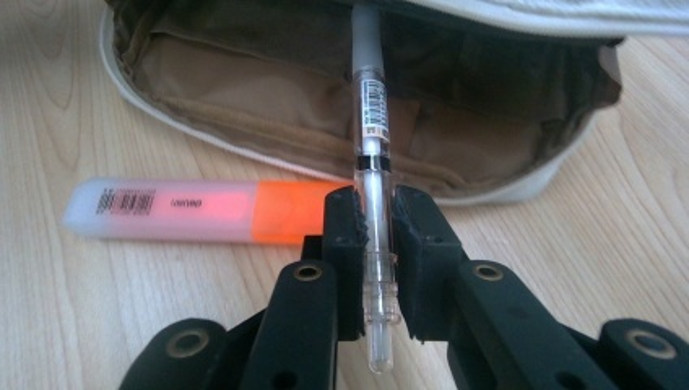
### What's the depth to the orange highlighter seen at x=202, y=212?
5.3 inches

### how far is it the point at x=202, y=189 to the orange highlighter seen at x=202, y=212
0.4 inches

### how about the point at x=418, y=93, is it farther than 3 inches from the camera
yes

